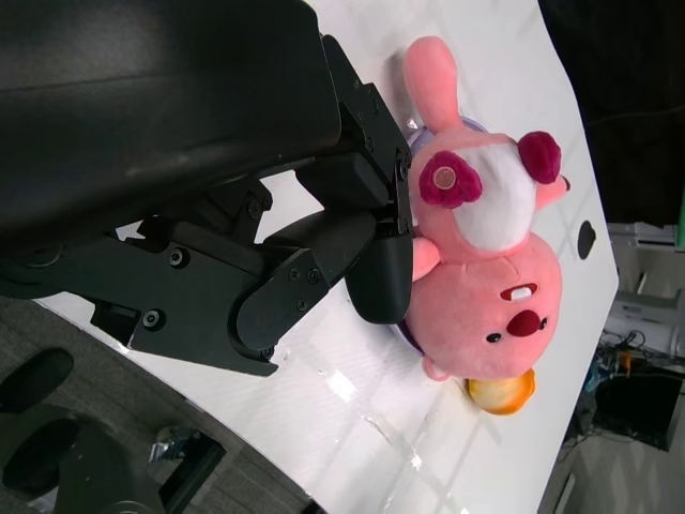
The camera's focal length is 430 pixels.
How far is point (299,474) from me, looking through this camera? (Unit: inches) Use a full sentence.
The range from the camera to point (299,474) is 11.7 inches.

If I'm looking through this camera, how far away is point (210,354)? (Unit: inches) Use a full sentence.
Seen from the camera, point (210,354) lies at a depth of 3.6 inches.

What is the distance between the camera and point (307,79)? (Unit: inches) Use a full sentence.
The distance from the camera to point (307,79) is 3.2 inches.

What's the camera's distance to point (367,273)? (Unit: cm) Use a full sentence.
The depth of point (367,273) is 14.5 centimeters.

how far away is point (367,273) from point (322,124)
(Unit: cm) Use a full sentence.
The segment joining point (322,124) and point (367,273) has a length of 7.0 centimeters.

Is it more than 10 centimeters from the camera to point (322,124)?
No

